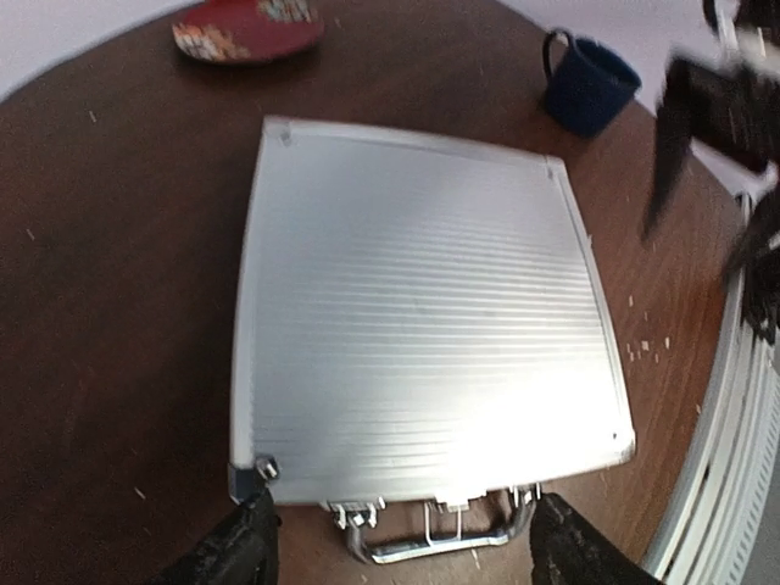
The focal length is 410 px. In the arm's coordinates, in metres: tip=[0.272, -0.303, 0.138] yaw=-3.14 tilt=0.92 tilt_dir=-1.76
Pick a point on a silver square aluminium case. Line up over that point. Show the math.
Silver square aluminium case: at (427, 347)
Where the gripper would land: (365, 509)
Error right in the image ≈ 0.025 m
Error up in the image ≈ 0.071 m
Image right, in the arm's axes = (cos(yaw), sin(yaw)) = (cos(-3.14), sin(-3.14)) = (-1.000, -0.002)
Image up, in the arm's axes = (-sin(yaw), cos(yaw)) = (0.002, -1.000)
Move = error right * image right + error up * image up = 0.025 * (-1.000, -0.002) + 0.071 * (0.002, -1.000) = (-0.025, -0.071) m
Target = tip + move = (0.272, -0.303) + (-0.025, -0.071) = (0.247, -0.374) m
Length of the move = sqrt((-0.025)^2 + (-0.071)^2) = 0.075 m
Lined up to begin with (within 0.02 m)? 0.075 >= 0.02, so no
